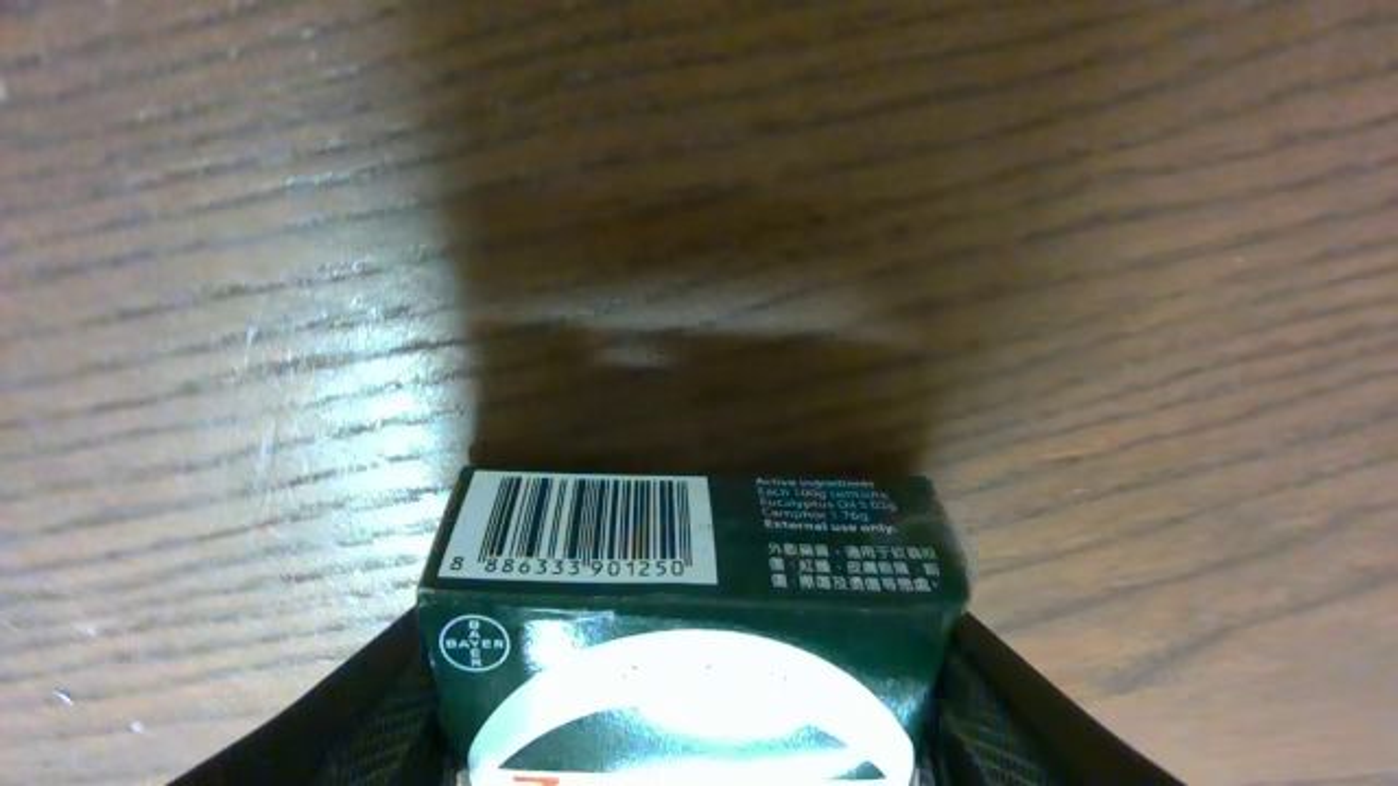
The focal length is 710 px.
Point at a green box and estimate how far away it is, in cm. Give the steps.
Location: (686, 623)
Edge pixels: (420, 625), (946, 635)
Size in pixels = sqrt((946 - 420)**2 + (635 - 625)**2) = 526 px
Real size ~ 5.6 cm
Depth = focal length * real size / size in pixels = 710 * 5.6 / 526 = 7.6 cm
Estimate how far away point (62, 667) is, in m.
0.107
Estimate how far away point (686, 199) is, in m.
0.080
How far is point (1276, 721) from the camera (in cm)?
13.7
